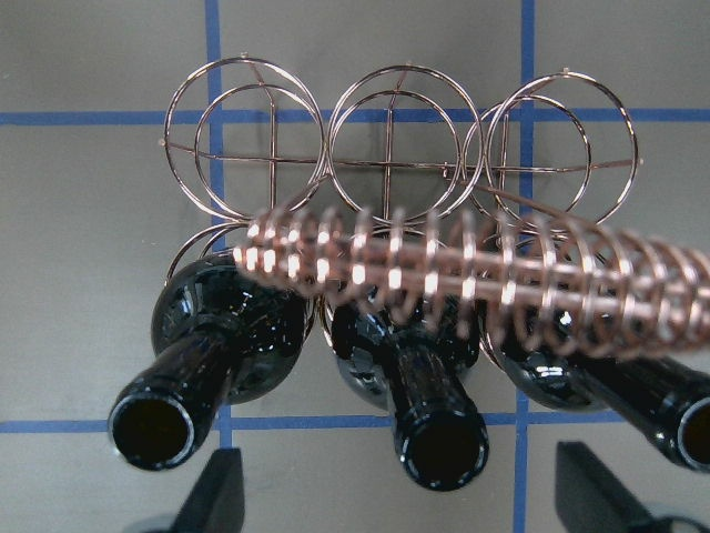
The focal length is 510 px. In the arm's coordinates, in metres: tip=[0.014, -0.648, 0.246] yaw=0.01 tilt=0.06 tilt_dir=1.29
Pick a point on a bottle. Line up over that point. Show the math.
Bottle: pixel (227, 335)
Going straight down, the gripper lands at: (396, 456)
Error right in the picture ≈ -0.060 m
Error up in the picture ≈ 0.034 m
Picture right, in the arm's axes = (cos(yaw), sin(yaw)) = (cos(0.01), sin(0.01)) = (1.000, 0.010)
Picture up, in the arm's axes = (-sin(yaw), cos(yaw)) = (-0.010, 1.000)
Move = error right × picture right + error up × picture up = -0.060 × (1.000, 0.010) + 0.034 × (-0.010, 1.000) = (-0.060, 0.033) m
Goal = tip + move = (0.014, -0.648) + (-0.060, 0.033) = (-0.046, -0.615) m
Distance to move = √((-0.060)² + 0.033²) = 0.068 m
Lined up before the move (within 0.02 m)? 0.068 ≥ 0.02, so no
